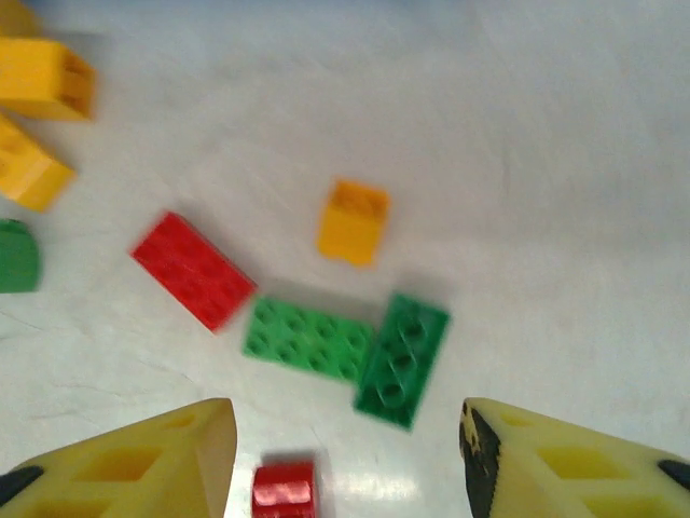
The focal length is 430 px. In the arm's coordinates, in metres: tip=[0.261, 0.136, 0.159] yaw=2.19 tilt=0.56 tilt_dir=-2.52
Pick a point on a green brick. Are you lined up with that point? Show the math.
Green brick: pixel (405, 345)
Going straight down, the gripper lands at: (346, 353)
Error right in the picture ≈ 0.031 m
Error up in the picture ≈ 0.004 m
Picture right, in the arm's axes = (cos(yaw), sin(yaw)) = (cos(2.19), sin(2.19)) = (-0.580, 0.814)
Picture up, in the arm's axes = (-sin(yaw), cos(yaw)) = (-0.814, -0.580)
Move = error right × picture right + error up × picture up = 0.031 × (-0.580, 0.814) + 0.004 × (-0.814, -0.580) = (-0.021, 0.023) m
Goal = tip + move = (0.261, 0.136) + (-0.021, 0.023) = (0.240, 0.159) m
Distance to move = √((-0.021)² + 0.023²) = 0.031 m
Lined up (within 0.02 m)? 0.031 ≥ 0.02, so no
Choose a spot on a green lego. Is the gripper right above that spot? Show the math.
Green lego: pixel (19, 259)
Going straight down, the gripper lands at: (346, 353)
Error right in the picture ≈ -0.175 m
Error up in the picture ≈ 0.050 m
Picture right, in the arm's axes = (cos(yaw), sin(yaw)) = (cos(2.19), sin(2.19)) = (-0.580, 0.814)
Picture up, in the arm's axes = (-sin(yaw), cos(yaw)) = (-0.814, -0.580)
Move = error right × picture right + error up × picture up = -0.175 × (-0.580, 0.814) + 0.050 × (-0.814, -0.580) = (0.061, -0.171) m
Goal = tip + move = (0.261, 0.136) + (0.061, -0.171) = (0.322, -0.035) m
Distance to move = √(0.061² + (-0.171)²) = 0.182 m
Lined up (within 0.02 m)? 0.182 ≥ 0.02, so no
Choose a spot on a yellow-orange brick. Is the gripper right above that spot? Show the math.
Yellow-orange brick: pixel (46, 81)
Going straight down, the gripper lands at: (346, 353)
Error right in the picture ≈ -0.152 m
Error up in the picture ≈ 0.139 m
Picture right, in the arm's axes = (cos(yaw), sin(yaw)) = (cos(2.19), sin(2.19)) = (-0.580, 0.814)
Picture up, in the arm's axes = (-sin(yaw), cos(yaw)) = (-0.814, -0.580)
Move = error right × picture right + error up × picture up = -0.152 × (-0.580, 0.814) + 0.139 × (-0.814, -0.580) = (-0.025, -0.204) m
Goal = tip + move = (0.261, 0.136) + (-0.025, -0.204) = (0.236, -0.068) m
Distance to move = √((-0.025)² + (-0.204)²) = 0.206 m
Lined up (within 0.02 m)? 0.206 ≥ 0.02, so no
